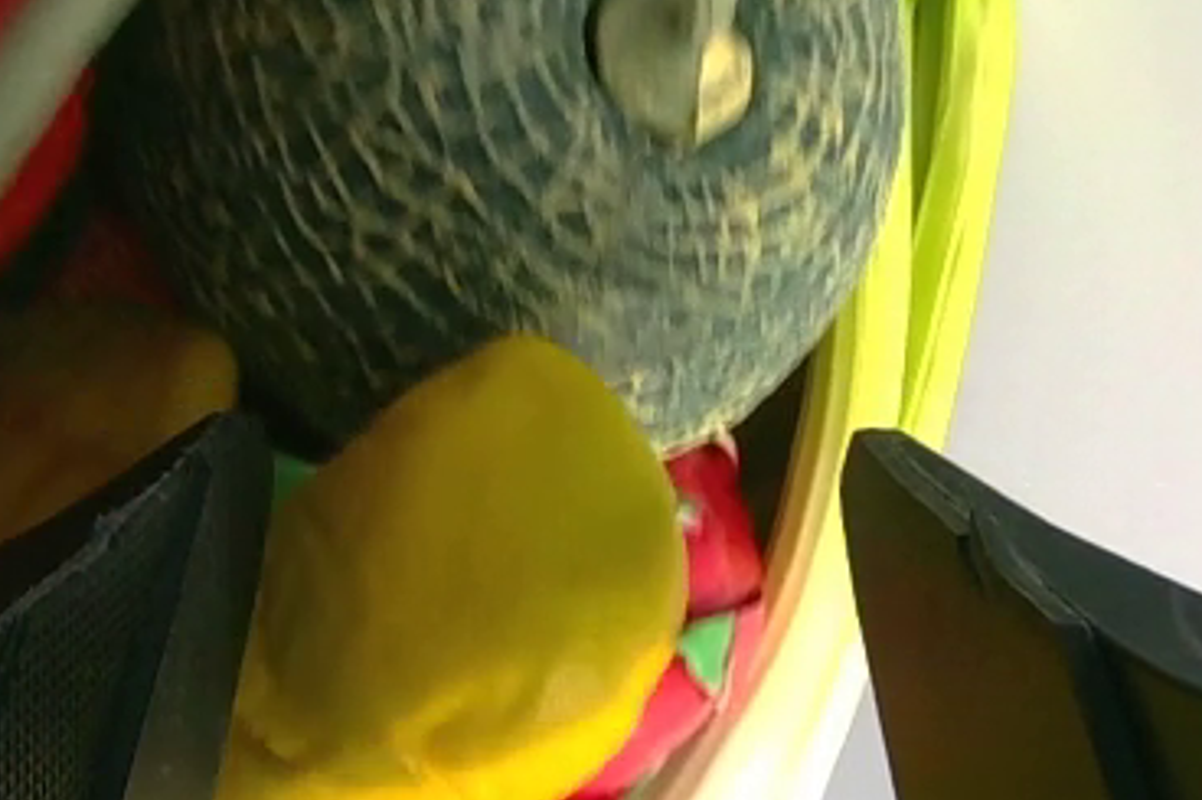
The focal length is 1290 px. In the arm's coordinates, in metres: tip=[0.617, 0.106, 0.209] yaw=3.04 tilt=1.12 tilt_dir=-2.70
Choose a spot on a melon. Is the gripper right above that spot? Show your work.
Melon: at (481, 50)
Where the gripper would land: (378, 393)
Gap right in the image ≈ 0.007 m
Gap up in the image ≈ 0.043 m
Image right, in the arm's axes = (cos(yaw), sin(yaw)) = (cos(3.04), sin(3.04)) = (-0.995, 0.101)
Image up, in the arm's axes = (-sin(yaw), cos(yaw)) = (-0.101, -0.995)
Move = gap right * image right + gap up * image up = 0.007 * (-0.995, 0.101) + 0.043 * (-0.101, -0.995) = (-0.011, -0.042) m
New position = tip + move = (0.617, 0.106) + (-0.011, -0.042) = (0.606, 0.064) m
Length of the move = sqrt((-0.011)^2 + (-0.042)^2) = 0.043 m
Lined up (within 0.02 m)? 0.043 >= 0.02, so no
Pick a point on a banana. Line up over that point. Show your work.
Banana: at (432, 605)
Where the gripper would land: (378, 393)
Gap right in the image ≈ -0.025 m (measured in the arm's xy plane; from this camera angle, the point appears right of the landing spot)
Gap up in the image ≈ -0.007 m
Image right, in the arm's axes = (cos(yaw), sin(yaw)) = (cos(3.04), sin(3.04)) = (-0.995, 0.101)
Image up, in the arm's axes = (-sin(yaw), cos(yaw)) = (-0.101, -0.995)
Move = gap right * image right + gap up * image up = -0.025 * (-0.995, 0.101) + (-0.007) * (-0.101, -0.995) = (0.026, 0.004) m
New position = tip + move = (0.617, 0.106) + (0.026, 0.004) = (0.643, 0.110) m
Length of the move = sqrt(0.026^2 + 0.004^2) = 0.026 m
Lined up to begin with (within 0.02 m)? 0.026 >= 0.02, so no
